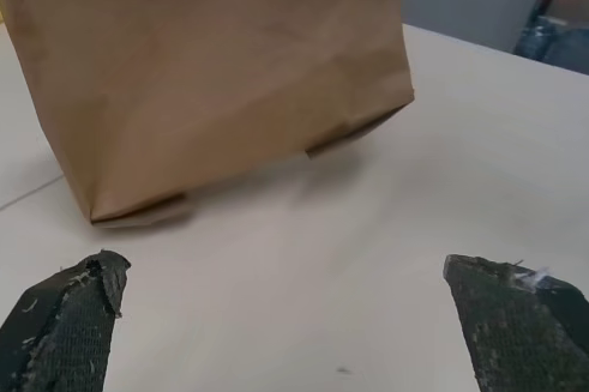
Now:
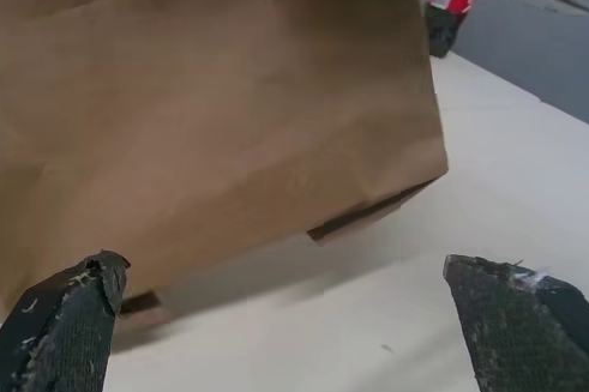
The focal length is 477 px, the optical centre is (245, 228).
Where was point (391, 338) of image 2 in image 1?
[338, 351]
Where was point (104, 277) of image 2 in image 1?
on the gripper
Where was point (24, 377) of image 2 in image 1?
on the gripper
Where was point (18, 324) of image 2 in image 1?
on the gripper
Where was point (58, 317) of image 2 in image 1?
on the gripper
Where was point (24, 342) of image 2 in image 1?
on the gripper
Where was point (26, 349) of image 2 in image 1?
on the gripper
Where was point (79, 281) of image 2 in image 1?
on the gripper
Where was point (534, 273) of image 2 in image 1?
on the gripper
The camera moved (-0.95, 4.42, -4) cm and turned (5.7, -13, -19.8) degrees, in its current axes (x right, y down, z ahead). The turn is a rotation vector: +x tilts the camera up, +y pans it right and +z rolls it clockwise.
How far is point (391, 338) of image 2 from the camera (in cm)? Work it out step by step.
In image 1: (338, 351)
Lens distortion: small
Without the rotation = (338, 351) rotated by (-5.7, 13, 19.8) degrees = (399, 459)
Parallax in y = 459 - 338 = 121 px
Pixels from centre = 459 - 228 = 231 px
Depth = (focal length * move down - pixels from centre * move ahead) / parallax = (477 * 4.42 - 231 * (-4)) / 121 = (2108.34 - (-924)) / 121 = 3032.34 / 121 = 25.1 cm
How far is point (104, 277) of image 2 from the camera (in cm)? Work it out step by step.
In image 1: it moves with the camera, so can't triangulate
Depth by eye ≈ 9.1 cm
